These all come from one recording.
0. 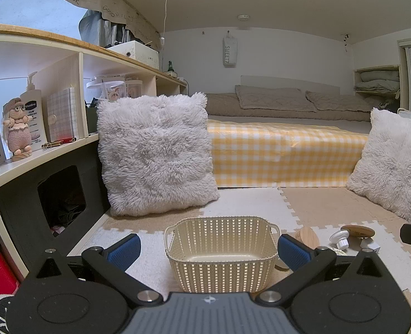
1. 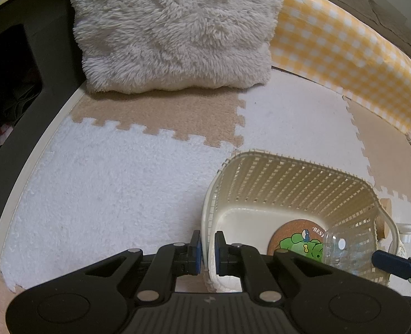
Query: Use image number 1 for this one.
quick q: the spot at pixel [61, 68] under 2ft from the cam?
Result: Yes
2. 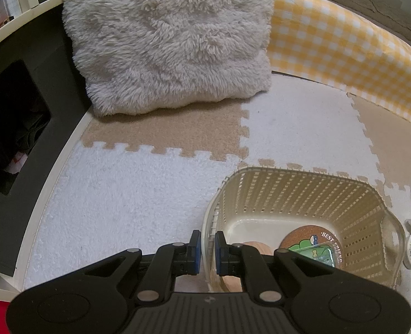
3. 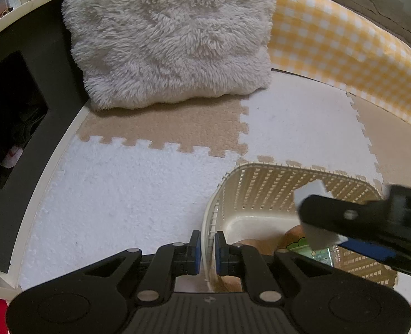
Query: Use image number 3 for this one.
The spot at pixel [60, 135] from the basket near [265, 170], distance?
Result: About 1.2ft
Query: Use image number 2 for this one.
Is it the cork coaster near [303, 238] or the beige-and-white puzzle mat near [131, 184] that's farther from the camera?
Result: The beige-and-white puzzle mat
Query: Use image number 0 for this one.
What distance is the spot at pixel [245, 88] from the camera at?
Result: About 6.3ft
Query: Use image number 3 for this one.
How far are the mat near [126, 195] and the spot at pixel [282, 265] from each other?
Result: About 0.8ft
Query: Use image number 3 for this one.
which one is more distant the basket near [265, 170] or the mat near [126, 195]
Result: The mat
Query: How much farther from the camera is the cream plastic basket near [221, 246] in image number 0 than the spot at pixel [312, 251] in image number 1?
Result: 0.7ft
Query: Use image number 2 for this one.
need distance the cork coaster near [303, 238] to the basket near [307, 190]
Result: About 0.2ft
